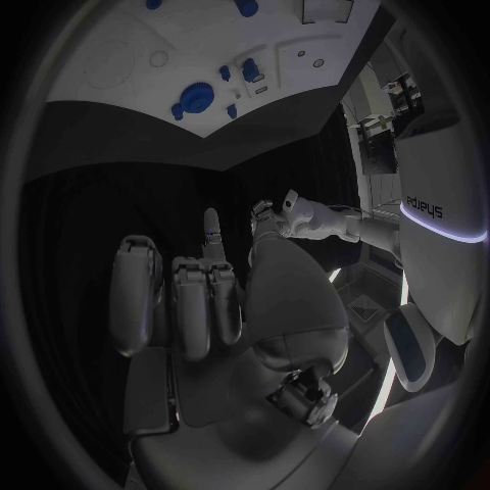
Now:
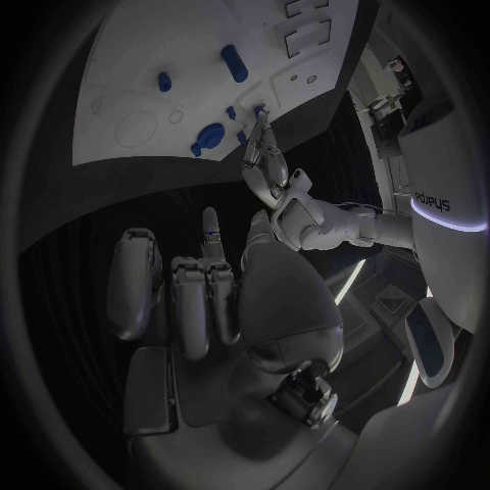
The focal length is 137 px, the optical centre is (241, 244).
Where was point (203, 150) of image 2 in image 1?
[186, 114]
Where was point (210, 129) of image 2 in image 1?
[198, 87]
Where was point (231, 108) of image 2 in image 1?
[225, 68]
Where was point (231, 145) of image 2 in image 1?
[219, 119]
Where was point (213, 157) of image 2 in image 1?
[197, 131]
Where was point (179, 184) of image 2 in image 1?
[155, 156]
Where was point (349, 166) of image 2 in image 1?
[334, 176]
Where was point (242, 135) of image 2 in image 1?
[233, 109]
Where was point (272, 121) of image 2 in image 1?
[267, 103]
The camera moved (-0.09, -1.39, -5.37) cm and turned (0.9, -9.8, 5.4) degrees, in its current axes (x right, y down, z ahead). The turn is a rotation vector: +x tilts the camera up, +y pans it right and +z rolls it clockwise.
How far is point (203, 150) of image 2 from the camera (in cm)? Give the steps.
Same point in image 1: (186, 114)
Lens distortion: too large to triangulate
Estimated depth ~ 30.5 cm
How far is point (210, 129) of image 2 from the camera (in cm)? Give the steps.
Same point in image 1: (198, 87)
Lens distortion: too large to triangulate
Estimated depth ~ 22.6 cm
